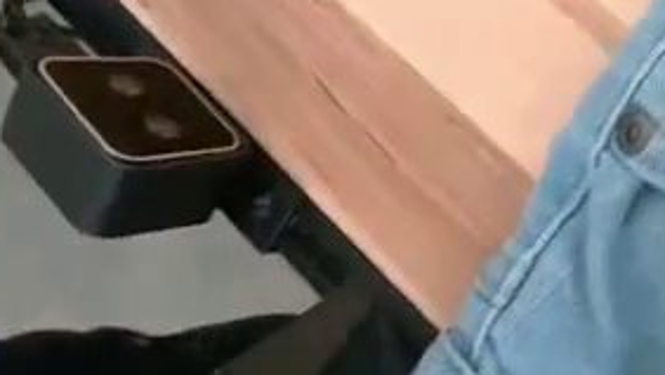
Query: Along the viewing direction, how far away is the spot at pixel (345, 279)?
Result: Depth: 22.3cm.
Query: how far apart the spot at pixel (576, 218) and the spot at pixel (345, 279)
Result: About 7.8cm.
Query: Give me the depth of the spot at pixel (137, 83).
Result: That's 22.6cm.
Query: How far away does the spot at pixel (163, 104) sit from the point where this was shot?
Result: I'd say 22.3cm.
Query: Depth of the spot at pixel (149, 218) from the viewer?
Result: It's about 21.3cm away.
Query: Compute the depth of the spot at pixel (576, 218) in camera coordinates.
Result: It's 16.6cm away.
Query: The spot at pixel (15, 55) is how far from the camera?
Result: 23.3cm.
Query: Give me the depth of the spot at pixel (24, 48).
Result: Somewhere near 23.6cm.
